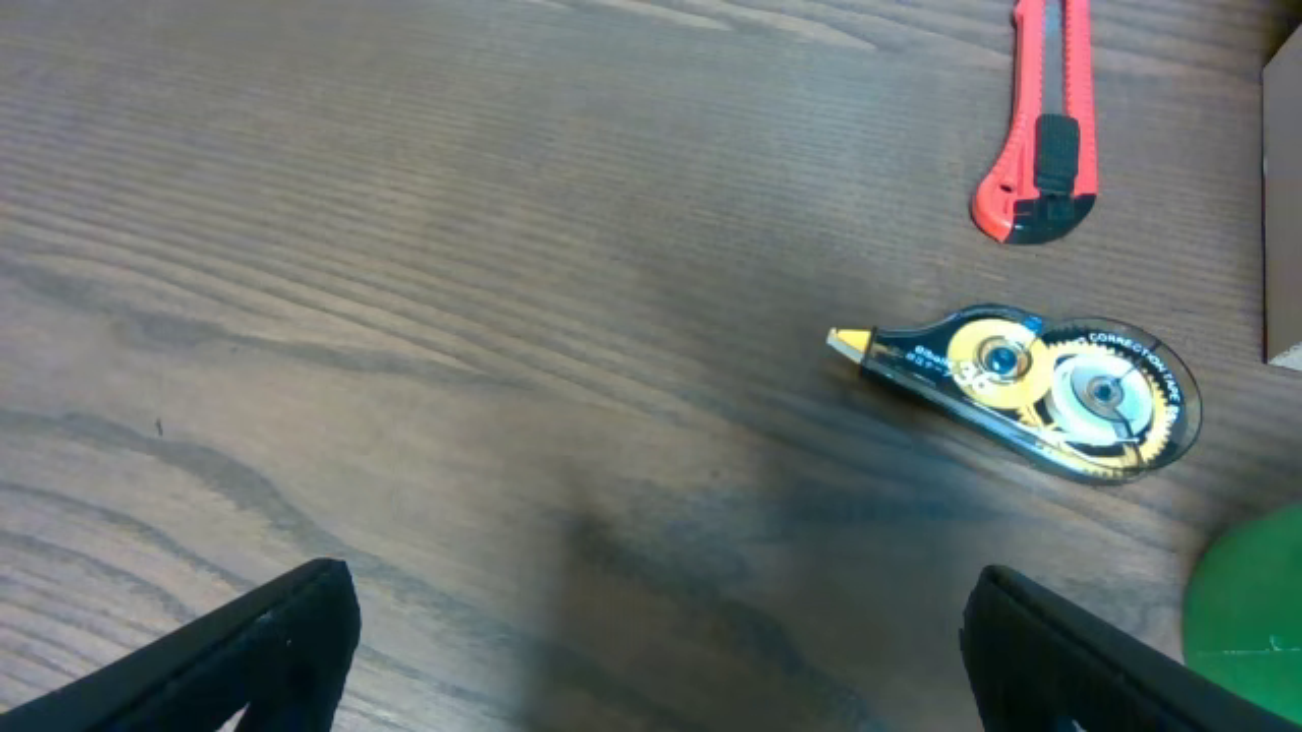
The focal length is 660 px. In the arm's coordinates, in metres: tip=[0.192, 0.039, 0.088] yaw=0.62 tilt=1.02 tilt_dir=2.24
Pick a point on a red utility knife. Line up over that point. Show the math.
Red utility knife: pixel (1032, 202)
Going straight down, the gripper lands at: (680, 685)
Gap right in the image ≈ 0.132 m
Gap up in the image ≈ 0.158 m
Image right, in the arm's axes = (cos(yaw), sin(yaw)) = (cos(0.62), sin(0.62)) = (0.814, 0.581)
Image up, in the arm's axes = (-sin(yaw), cos(yaw)) = (-0.581, 0.814)
Move = gap right × image right + gap up × image up = 0.132 × (0.814, 0.581) + 0.158 × (-0.581, 0.814) = (0.016, 0.205) m
Target = tip + move = (0.192, 0.039) + (0.016, 0.205) = (0.208, 0.244) m
Length of the move = √(0.016² + 0.205²) = 0.206 m
Lined up already (within 0.02 m)? 0.206 ≥ 0.02, so no
